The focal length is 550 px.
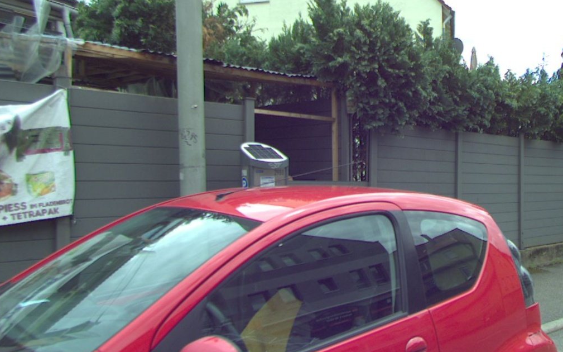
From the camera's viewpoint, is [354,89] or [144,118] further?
[354,89]

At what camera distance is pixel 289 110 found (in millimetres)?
6256

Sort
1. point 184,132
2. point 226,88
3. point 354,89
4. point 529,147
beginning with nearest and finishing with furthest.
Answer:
1. point 184,132
2. point 354,89
3. point 226,88
4. point 529,147

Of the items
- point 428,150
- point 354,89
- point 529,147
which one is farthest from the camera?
point 529,147

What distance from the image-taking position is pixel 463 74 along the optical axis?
24.6 ft

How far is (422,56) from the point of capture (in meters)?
6.61

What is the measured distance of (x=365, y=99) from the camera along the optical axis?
6.68 m

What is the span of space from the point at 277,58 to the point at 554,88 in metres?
5.76

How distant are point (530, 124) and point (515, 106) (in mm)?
658

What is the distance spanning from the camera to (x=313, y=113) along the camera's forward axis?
22.5ft

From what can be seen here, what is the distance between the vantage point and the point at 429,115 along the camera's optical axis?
7347 millimetres

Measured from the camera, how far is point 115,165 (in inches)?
196

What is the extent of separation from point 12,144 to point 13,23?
318cm

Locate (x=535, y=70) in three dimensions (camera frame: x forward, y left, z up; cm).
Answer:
(1027, -491, 196)

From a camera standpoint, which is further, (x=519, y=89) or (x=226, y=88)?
(x=519, y=89)

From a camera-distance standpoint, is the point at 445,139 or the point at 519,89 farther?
the point at 519,89

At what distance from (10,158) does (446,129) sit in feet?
17.9

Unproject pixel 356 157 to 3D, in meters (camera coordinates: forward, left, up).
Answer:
(6.89, -0.94, 0.22)

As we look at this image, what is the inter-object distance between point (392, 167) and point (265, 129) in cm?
185

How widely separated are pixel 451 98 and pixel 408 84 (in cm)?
107

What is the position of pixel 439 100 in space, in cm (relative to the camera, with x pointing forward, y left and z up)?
(724, -213, 97)

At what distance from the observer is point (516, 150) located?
28.9 feet

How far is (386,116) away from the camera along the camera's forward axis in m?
6.64
